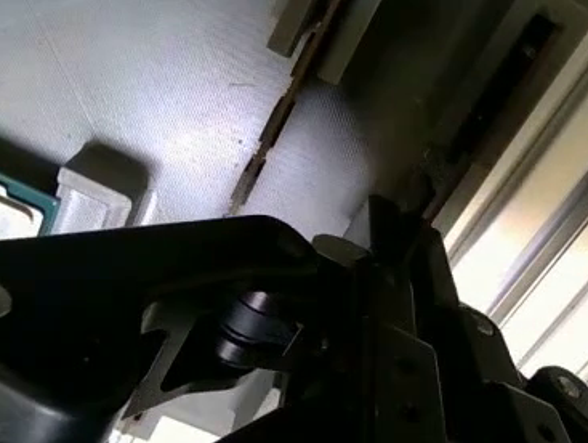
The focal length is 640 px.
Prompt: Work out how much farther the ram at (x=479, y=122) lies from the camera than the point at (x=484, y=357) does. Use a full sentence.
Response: The front-to-back separation from the point at (x=484, y=357) back to the ram at (x=479, y=122) is 0.022 m.

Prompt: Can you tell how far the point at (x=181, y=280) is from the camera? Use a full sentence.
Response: Looking through the camera, the point at (x=181, y=280) is about 0.093 m away.

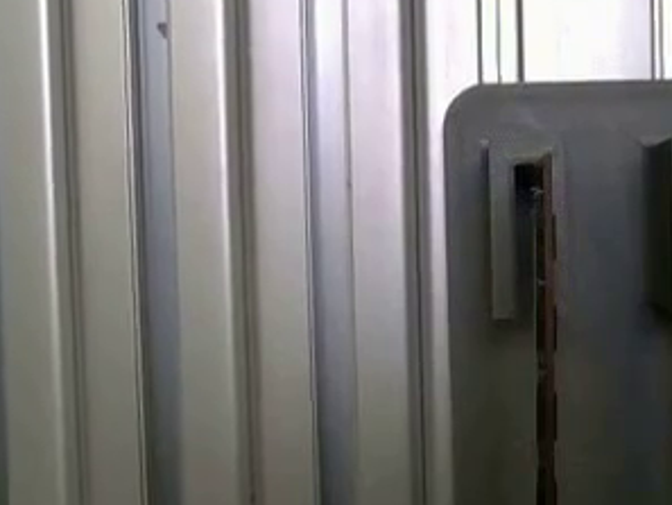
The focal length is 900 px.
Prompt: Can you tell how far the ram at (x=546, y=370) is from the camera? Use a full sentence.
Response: Looking through the camera, the ram at (x=546, y=370) is about 0.174 m away.

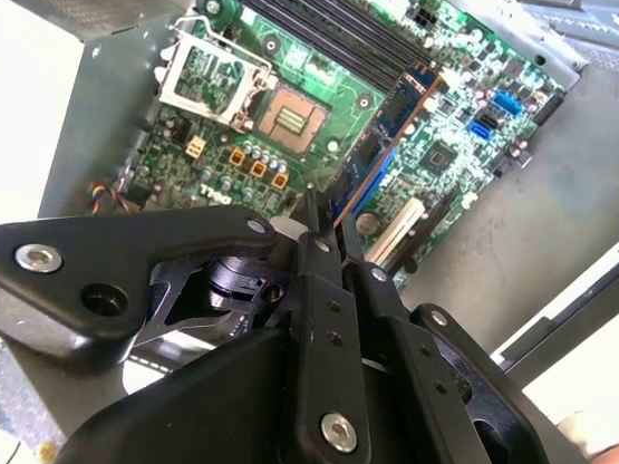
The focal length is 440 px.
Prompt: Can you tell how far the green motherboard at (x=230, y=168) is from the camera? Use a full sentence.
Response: Looking through the camera, the green motherboard at (x=230, y=168) is about 0.342 m away.

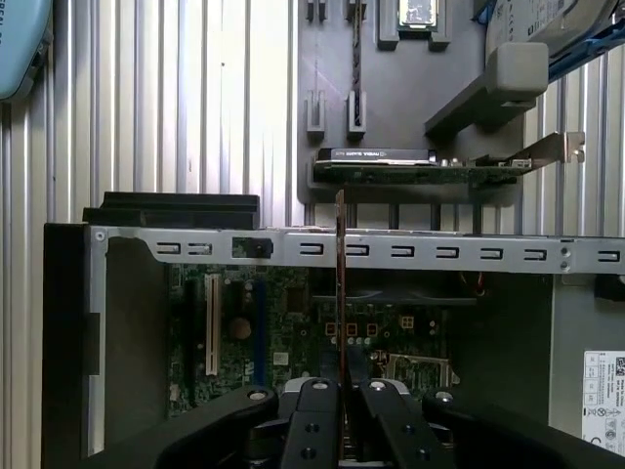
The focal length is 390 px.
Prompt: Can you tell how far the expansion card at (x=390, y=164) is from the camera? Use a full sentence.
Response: Looking through the camera, the expansion card at (x=390, y=164) is about 0.278 m away.

